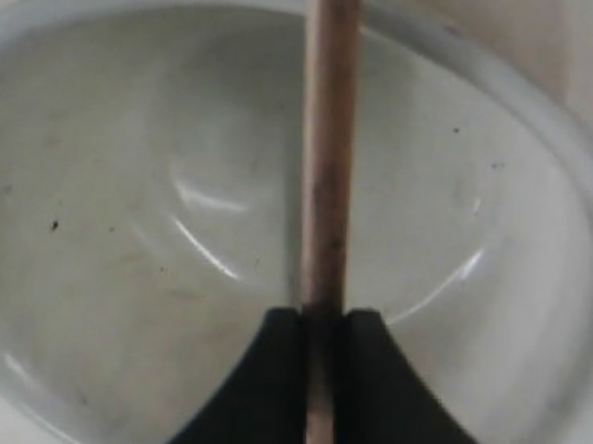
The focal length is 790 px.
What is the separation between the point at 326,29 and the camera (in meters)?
0.100

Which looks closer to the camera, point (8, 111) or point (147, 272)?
point (8, 111)

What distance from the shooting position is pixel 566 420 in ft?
0.526

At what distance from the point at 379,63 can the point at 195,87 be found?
0.130ft

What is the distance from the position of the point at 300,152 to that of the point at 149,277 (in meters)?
0.048

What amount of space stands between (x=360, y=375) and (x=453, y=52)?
0.042 meters

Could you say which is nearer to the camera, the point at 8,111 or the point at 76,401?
the point at 8,111

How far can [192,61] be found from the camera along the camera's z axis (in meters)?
0.163

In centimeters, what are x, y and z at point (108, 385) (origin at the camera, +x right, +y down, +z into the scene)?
(-4.2, 3.6, 17.9)

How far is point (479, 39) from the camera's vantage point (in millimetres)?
154

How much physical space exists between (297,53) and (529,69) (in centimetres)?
4.6

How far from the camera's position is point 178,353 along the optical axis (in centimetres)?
19.1

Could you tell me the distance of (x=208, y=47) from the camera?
160 millimetres

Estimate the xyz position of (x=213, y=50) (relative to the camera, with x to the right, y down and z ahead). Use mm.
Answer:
(-17, -35, 161)

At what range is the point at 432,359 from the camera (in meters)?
0.186

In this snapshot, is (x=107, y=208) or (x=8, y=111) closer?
(x=8, y=111)

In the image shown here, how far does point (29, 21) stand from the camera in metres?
0.110

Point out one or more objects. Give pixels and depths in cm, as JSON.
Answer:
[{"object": "wooden chopstick", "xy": [334, 57], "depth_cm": 10.2}, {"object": "cream bowl", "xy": [95, 219], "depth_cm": 17.6}]
